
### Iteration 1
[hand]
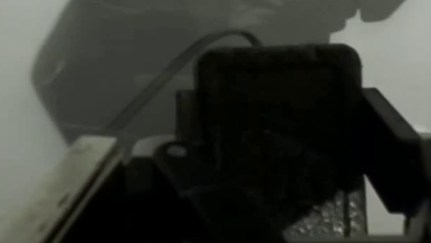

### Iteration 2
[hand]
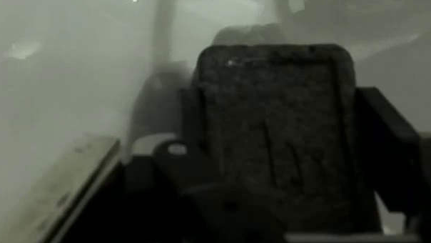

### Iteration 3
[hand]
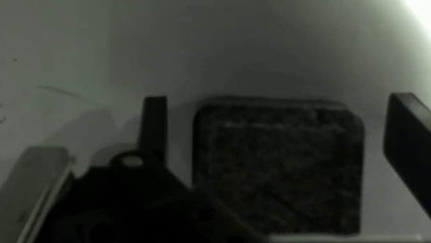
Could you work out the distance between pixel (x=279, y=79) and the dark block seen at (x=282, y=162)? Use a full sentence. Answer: The estimated distance from the dark block seen at (x=282, y=162) to pixel (x=279, y=79) is 3.2 centimeters.
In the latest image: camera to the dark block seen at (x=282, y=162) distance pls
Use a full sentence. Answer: The estimated depth of the dark block seen at (x=282, y=162) from the camera is 16.6 centimeters.
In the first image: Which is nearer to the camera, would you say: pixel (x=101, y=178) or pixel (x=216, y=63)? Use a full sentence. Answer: For pixel (x=101, y=178) versus pixel (x=216, y=63), closer to the camera is pixel (x=101, y=178).
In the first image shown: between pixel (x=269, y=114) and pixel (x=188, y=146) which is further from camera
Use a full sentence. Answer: When pixel (x=269, y=114) and pixel (x=188, y=146) are compared by camera distance, the farther is pixel (x=269, y=114).
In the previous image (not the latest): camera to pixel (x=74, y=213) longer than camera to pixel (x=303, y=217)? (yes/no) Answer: no
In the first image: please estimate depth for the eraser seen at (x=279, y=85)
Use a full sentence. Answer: The distance from the camera to the eraser seen at (x=279, y=85) is 16.2 centimeters.
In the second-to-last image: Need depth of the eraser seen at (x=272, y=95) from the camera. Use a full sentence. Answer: The camera sees the eraser seen at (x=272, y=95) at a depth of 15.9 centimeters.
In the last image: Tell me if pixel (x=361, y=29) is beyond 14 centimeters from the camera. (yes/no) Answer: yes
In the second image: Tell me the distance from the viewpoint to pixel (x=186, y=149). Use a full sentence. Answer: The distance between the camera and pixel (x=186, y=149) comes out to 12.5 centimeters.
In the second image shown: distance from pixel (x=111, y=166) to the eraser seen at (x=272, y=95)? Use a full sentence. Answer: Measured point to point, pixel (x=111, y=166) and the eraser seen at (x=272, y=95) are 6.2 centimeters apart.
